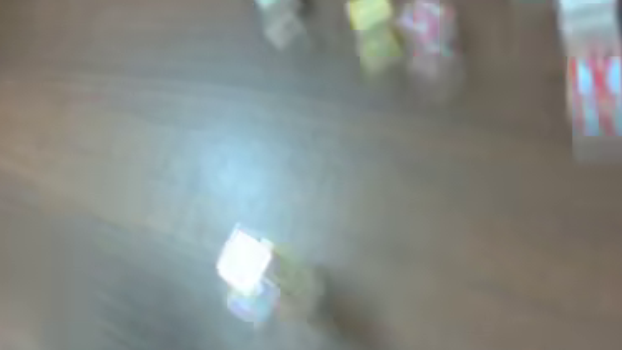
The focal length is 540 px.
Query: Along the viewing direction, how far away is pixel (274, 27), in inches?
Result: Approximately 18.7 in
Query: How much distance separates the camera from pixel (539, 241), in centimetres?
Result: Approximately 35.5 cm
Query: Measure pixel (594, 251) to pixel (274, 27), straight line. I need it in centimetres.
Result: Approximately 29.9 cm
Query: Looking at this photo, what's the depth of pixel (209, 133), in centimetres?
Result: Approximately 48.7 cm
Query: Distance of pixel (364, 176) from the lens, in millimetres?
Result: Approximately 416 mm
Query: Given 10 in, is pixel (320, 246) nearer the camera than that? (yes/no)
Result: No
